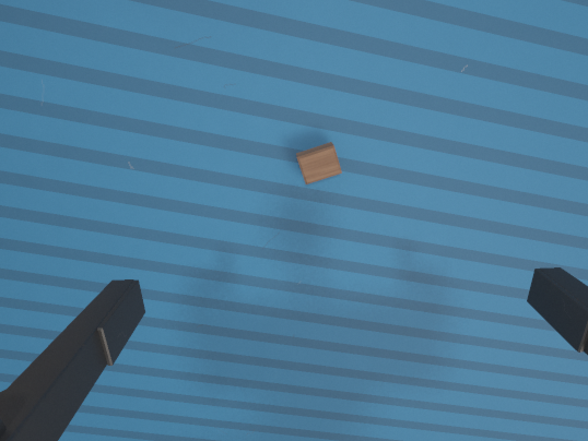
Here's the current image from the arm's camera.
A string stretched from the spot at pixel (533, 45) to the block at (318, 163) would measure 16 cm.
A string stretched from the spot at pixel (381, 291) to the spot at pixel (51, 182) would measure 26 cm.
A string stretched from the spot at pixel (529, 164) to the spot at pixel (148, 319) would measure 31 cm.
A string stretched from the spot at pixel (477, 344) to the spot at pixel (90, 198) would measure 33 cm.
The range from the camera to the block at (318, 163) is 23 cm.
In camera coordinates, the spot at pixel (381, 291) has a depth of 29 cm.
